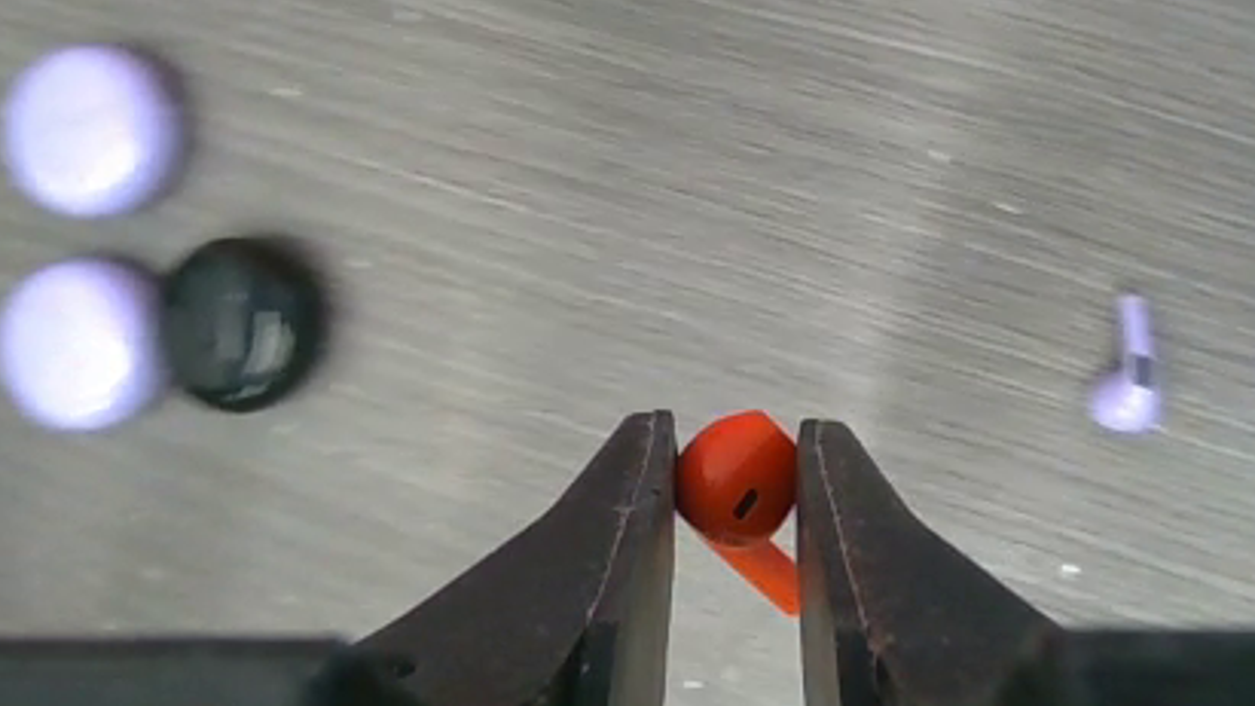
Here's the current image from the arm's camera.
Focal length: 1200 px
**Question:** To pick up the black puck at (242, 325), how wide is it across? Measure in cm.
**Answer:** Something like 4.6 centimetres.

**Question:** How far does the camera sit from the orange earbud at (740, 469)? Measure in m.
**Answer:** 0.143 metres.

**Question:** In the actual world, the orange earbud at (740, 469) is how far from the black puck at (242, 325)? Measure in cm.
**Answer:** Approximately 22.7 centimetres.

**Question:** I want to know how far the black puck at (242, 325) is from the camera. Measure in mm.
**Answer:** Somewhere near 324 millimetres.

